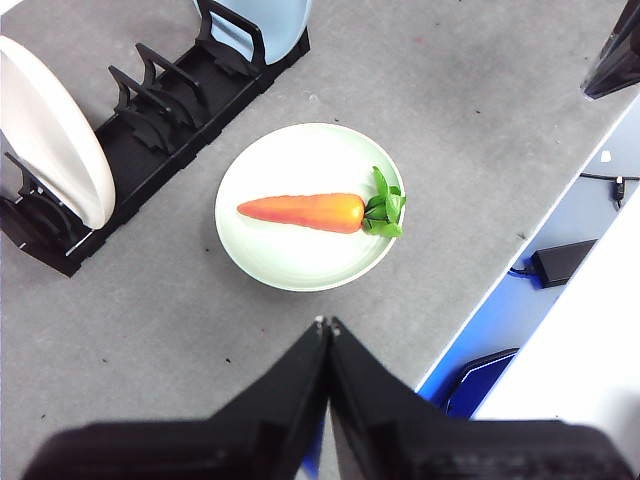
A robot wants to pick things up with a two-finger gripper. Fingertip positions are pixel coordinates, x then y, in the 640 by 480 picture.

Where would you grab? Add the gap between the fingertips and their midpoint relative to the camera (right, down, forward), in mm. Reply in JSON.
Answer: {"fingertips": [[132, 117], [157, 86]], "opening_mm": 50, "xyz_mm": [-210, -160, 525]}

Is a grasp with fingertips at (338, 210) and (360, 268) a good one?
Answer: No

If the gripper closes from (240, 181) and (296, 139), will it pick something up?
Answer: No

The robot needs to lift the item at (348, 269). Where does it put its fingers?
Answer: [[297, 245], [332, 184]]

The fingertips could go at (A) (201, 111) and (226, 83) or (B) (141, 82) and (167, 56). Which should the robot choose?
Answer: B

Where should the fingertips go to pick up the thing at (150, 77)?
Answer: [[157, 94], [186, 65]]

